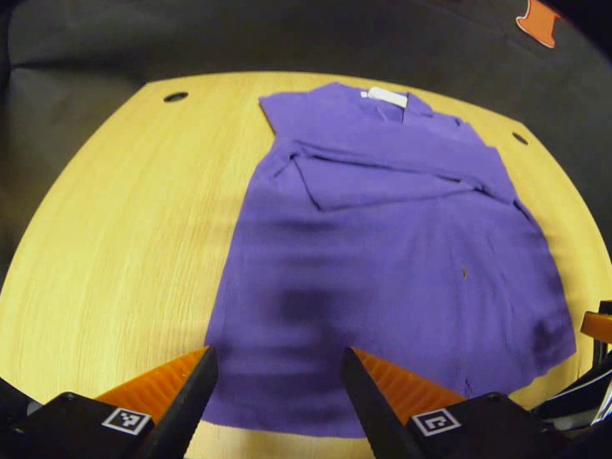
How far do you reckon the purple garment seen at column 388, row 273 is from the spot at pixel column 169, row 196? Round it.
0.25 m
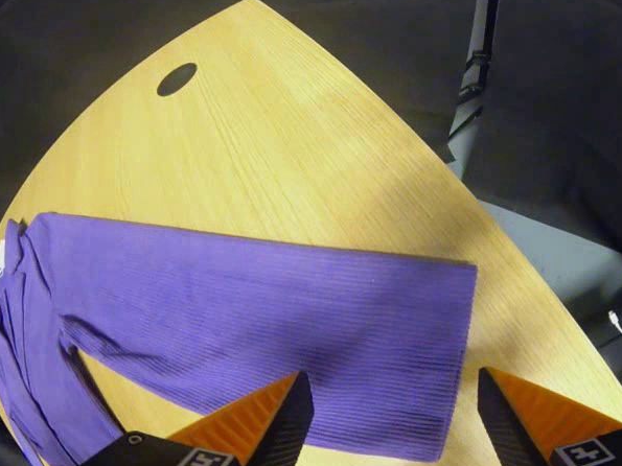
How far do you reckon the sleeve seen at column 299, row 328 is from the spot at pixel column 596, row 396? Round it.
0.18 m
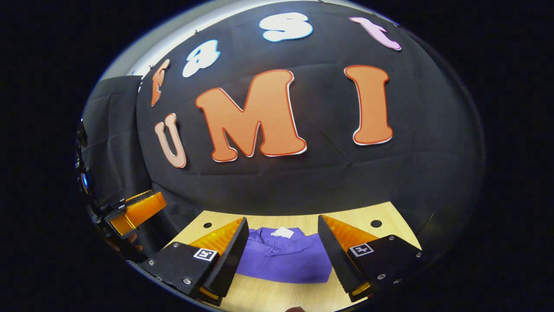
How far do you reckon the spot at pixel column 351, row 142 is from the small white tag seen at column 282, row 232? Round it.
0.47 m
